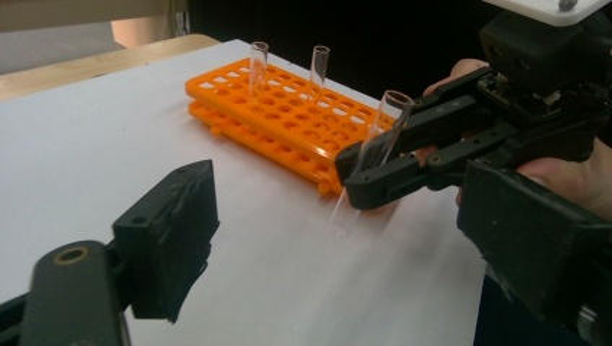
Which sits in front relative to the camera, the surface at (248, 258) or the surface at (163, 265)?
the surface at (163, 265)

how far is it the surface at (567, 215) to the surface at (416, 147)
13.0 cm

How far is the surface at (416, 147) from me, looking through this camera?
18.9 cm

I'd like the distance from the camera to the surface at (567, 215).
6.1 cm

